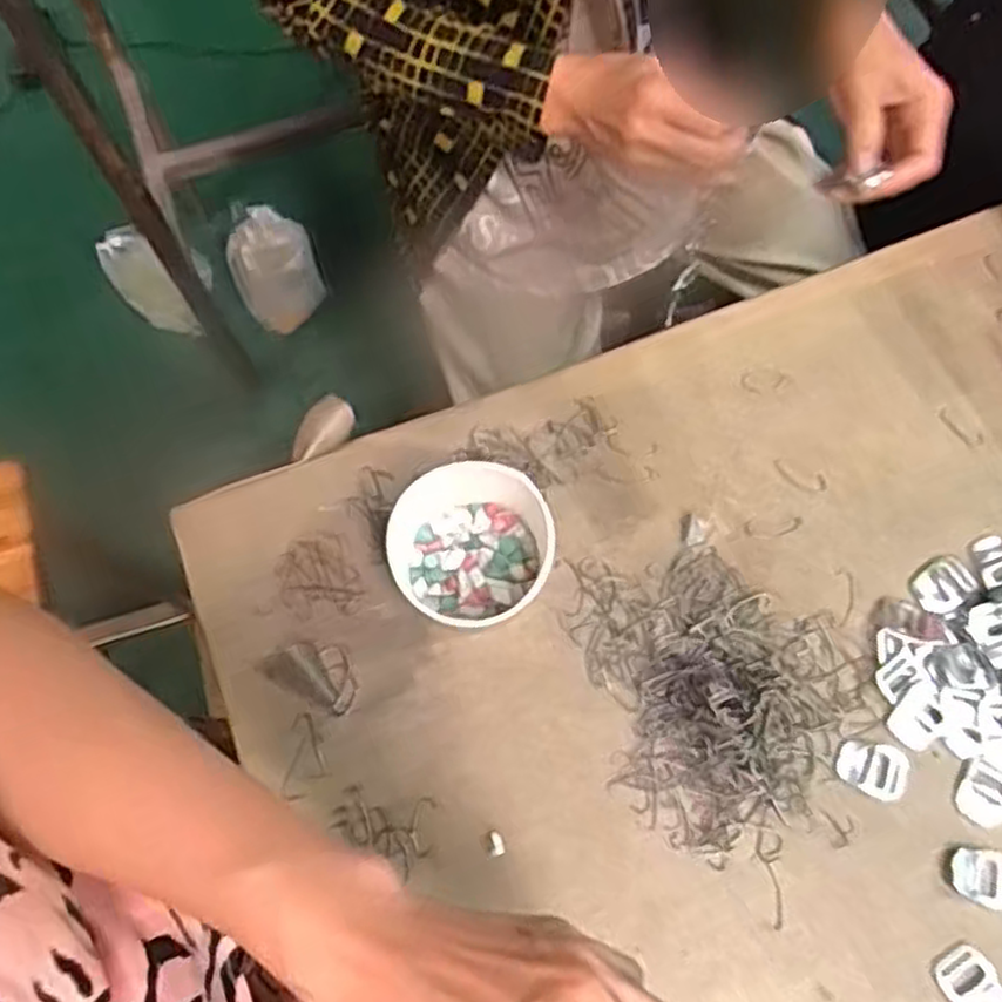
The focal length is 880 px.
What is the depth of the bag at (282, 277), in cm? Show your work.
Edges: (249, 205), (291, 333)
Real size ≈ 22.2 cm
Apparent size = √((291 − 249)² + (333 − 205)²) = 135 px
Depth = focal length × real size ÷ apparent size = 880 × 22.2 ÷ 135 = 144.7 cm
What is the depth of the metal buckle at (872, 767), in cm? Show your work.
Edges: (834, 769), (910, 769)
Real size ≈ 4.5 cm
Apparent size = 910 − 834 = 76 px
Depth = focal length × real size ÷ apparent size = 880 × 4.5 ÷ 76 = 52.1 cm
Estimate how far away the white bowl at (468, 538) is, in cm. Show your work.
Edges: (385, 543), (556, 543)
Real size ≈ 10.4 cm
Apparent size = 556 − 385 = 171 px
Depth = focal length × real size ÷ apparent size = 880 × 10.4 ÷ 171 = 53.5 cm
